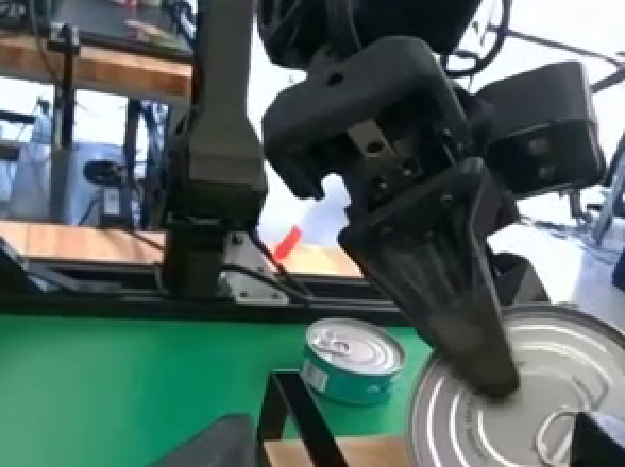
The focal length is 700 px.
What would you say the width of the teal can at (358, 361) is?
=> About 8.0 cm.
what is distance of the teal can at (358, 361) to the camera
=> Around 56.1 cm.
